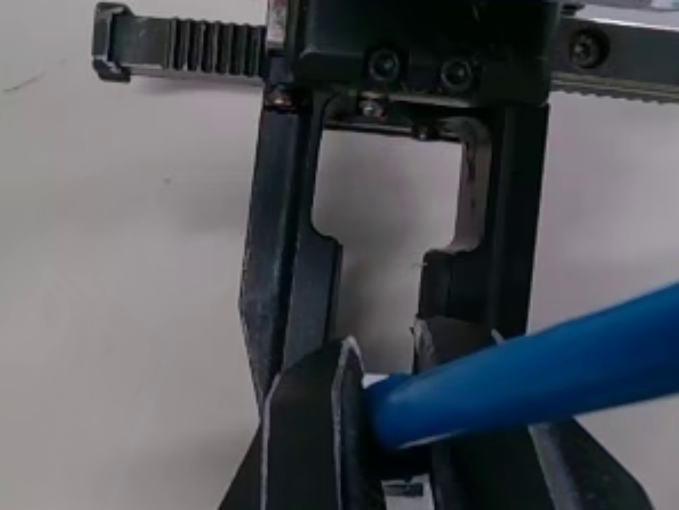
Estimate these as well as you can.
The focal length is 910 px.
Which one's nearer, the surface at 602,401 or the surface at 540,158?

the surface at 602,401

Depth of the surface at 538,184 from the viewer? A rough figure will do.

133 mm

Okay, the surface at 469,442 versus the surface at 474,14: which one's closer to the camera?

the surface at 469,442

